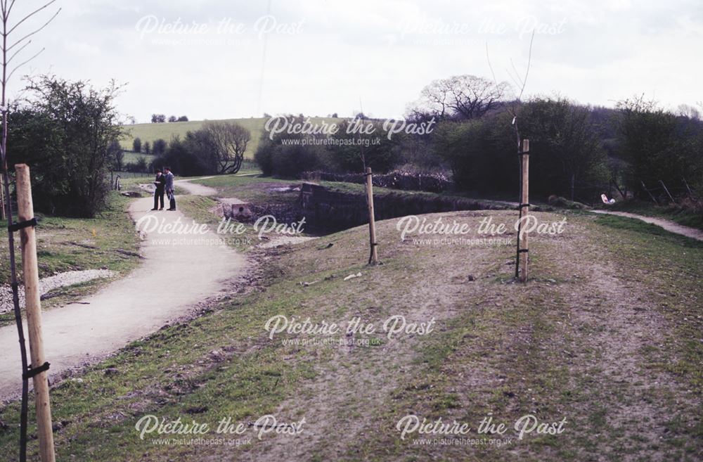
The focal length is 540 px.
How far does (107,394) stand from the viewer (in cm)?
830

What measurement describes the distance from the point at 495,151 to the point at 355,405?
100ft

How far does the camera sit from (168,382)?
8508 millimetres

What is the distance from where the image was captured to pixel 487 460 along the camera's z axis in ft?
18.0

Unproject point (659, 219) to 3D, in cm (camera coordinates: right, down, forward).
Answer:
(1183, -46, 2086)

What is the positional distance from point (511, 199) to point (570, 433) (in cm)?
2828

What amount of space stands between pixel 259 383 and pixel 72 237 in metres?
15.3

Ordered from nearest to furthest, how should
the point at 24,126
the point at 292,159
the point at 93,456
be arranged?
the point at 93,456, the point at 24,126, the point at 292,159

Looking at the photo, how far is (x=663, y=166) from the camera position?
998 inches

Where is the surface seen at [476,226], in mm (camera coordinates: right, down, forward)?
(4357, -171, 18875)

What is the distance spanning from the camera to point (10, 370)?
9219mm

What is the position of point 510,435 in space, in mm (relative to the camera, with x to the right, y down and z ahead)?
(1727, 2229, 5922)

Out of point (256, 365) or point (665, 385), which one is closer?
point (665, 385)

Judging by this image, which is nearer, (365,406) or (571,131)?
(365,406)

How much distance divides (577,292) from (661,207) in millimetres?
15198

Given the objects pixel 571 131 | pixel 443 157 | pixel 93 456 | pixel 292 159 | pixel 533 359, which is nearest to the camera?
pixel 93 456

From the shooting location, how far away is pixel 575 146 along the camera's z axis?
101 feet

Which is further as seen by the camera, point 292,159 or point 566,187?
point 292,159

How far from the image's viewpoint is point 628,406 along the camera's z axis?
631 centimetres

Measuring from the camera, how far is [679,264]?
1279 centimetres

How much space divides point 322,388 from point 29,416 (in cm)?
409

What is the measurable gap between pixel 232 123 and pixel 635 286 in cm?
7108

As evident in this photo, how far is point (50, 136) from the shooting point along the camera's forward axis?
24.5m
